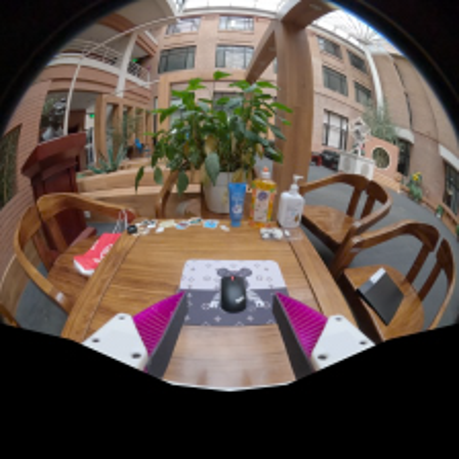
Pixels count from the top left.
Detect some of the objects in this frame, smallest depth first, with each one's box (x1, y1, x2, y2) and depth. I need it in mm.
- black computer mouse: [221, 277, 246, 314], 368 mm
- gray mouse pad: [178, 260, 289, 326], 426 mm
- red paper bag: [74, 234, 121, 277], 573 mm
- orange liquid bottle: [248, 166, 277, 227], 593 mm
- blue tube: [227, 182, 246, 227], 611 mm
- white pump bottle: [277, 174, 303, 230], 636 mm
- wooden chair: [299, 174, 391, 256], 1054 mm

